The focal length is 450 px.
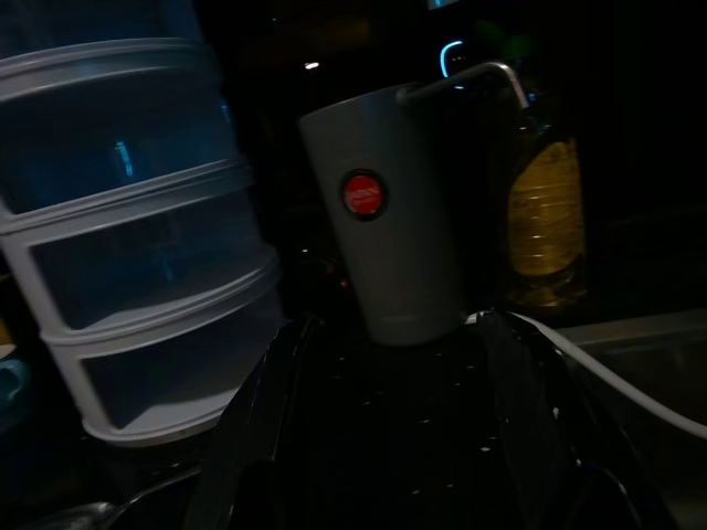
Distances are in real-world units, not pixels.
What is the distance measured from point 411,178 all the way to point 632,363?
25.9 cm

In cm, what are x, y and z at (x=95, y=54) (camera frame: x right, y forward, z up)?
(-19.1, 32.5, 15.0)

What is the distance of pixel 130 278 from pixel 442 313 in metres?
0.302

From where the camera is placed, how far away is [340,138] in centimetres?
37.6

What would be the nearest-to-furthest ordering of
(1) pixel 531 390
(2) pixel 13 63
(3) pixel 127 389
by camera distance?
(1) pixel 531 390, (2) pixel 13 63, (3) pixel 127 389

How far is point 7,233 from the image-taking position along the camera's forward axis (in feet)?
1.106

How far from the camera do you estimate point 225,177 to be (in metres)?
0.375

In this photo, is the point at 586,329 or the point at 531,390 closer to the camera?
the point at 531,390

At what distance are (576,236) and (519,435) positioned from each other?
40.2 cm

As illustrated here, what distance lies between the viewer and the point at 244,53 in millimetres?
476

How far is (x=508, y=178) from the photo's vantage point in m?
0.435

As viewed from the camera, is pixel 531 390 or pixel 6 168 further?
pixel 6 168

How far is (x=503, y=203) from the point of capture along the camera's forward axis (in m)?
0.446

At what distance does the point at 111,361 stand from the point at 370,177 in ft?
0.896

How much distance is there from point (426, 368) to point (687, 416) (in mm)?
245

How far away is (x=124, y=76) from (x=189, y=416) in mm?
279

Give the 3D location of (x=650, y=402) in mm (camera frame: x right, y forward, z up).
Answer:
(246, 378, -119)

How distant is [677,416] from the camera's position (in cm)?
37.5

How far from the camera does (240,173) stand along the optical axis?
1.286ft

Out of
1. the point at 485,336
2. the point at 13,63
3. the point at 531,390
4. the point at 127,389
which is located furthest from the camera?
the point at 127,389

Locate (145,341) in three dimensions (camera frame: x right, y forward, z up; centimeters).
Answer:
(-16.8, 35.2, -6.3)

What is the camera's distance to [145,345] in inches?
13.86

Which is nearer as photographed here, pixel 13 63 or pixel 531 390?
pixel 531 390
